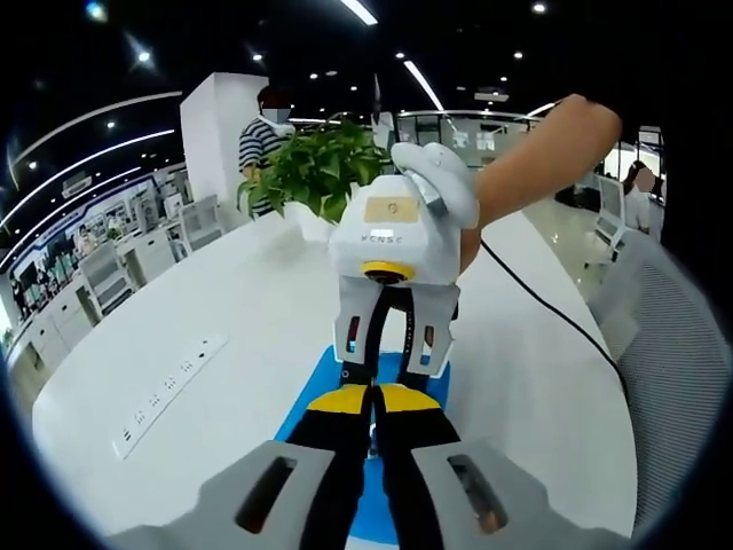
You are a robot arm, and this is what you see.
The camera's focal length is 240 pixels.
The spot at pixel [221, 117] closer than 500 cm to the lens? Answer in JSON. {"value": true}
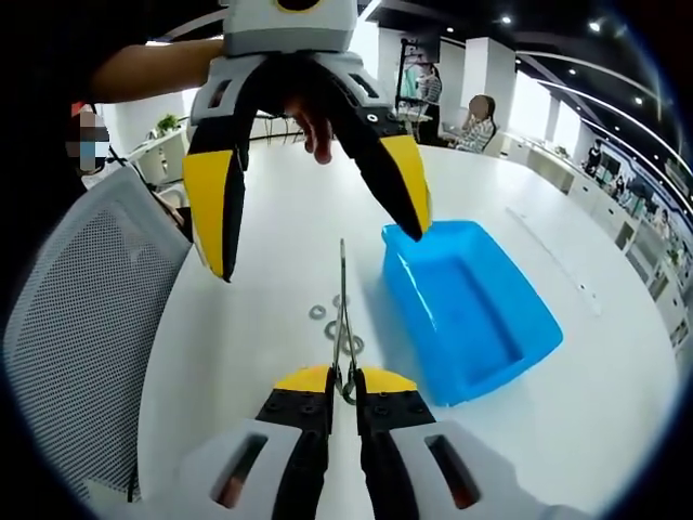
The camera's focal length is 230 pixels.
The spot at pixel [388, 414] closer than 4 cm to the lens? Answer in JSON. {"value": false}
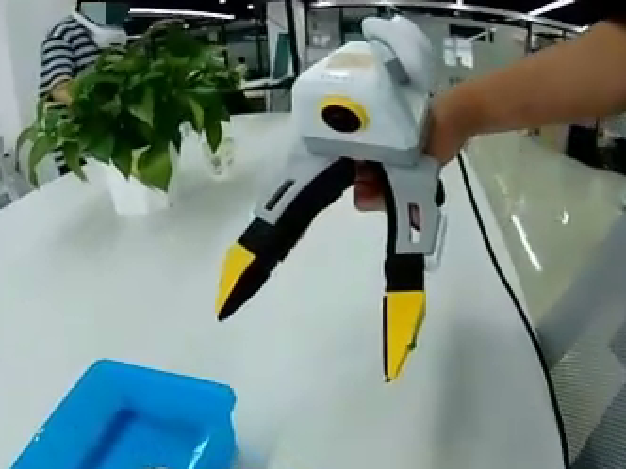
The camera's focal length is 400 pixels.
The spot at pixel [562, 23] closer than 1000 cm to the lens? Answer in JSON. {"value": true}
